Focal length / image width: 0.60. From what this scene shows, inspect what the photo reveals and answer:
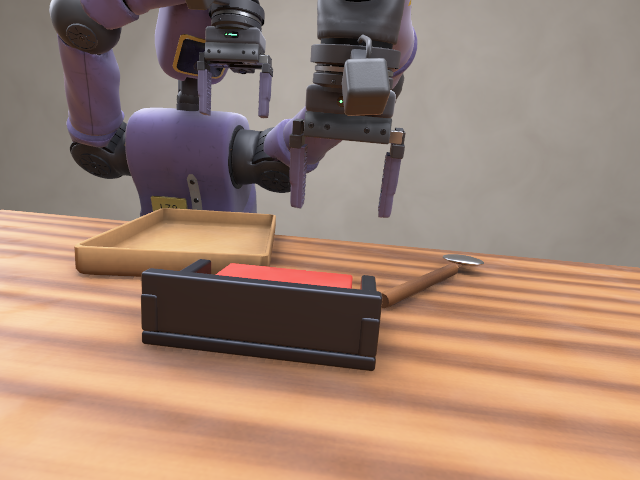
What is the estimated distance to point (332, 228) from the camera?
8.337 feet

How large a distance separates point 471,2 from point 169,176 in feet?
7.433

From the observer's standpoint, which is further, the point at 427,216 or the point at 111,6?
the point at 427,216

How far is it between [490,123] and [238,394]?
8.197 feet

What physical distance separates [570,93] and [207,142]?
238.2 centimetres

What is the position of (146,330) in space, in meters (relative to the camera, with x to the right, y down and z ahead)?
(-0.096, 0.050, 0.216)

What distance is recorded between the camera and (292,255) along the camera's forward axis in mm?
439

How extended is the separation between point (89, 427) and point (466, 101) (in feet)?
8.264

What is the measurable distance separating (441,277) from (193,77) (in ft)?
1.647

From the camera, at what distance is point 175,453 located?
142mm

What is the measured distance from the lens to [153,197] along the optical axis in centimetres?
68.5

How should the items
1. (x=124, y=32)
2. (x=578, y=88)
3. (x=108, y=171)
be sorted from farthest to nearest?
(x=124, y=32) > (x=578, y=88) > (x=108, y=171)

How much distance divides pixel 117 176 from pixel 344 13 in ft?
1.937

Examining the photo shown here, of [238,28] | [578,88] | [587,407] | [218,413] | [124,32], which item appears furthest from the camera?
[124,32]

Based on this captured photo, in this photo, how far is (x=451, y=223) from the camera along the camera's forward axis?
2455 mm

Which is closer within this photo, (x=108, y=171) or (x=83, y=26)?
(x=83, y=26)

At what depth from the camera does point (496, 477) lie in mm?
142

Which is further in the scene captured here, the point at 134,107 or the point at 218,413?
the point at 134,107

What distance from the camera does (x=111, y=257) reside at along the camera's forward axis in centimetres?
32.1

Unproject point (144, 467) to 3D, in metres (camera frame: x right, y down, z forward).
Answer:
(-0.061, 0.079, 0.135)

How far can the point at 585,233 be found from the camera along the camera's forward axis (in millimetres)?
2382

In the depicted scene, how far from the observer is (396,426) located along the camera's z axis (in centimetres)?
16.6

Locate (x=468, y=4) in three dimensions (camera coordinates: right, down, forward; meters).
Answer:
(0.837, -1.328, 2.208)
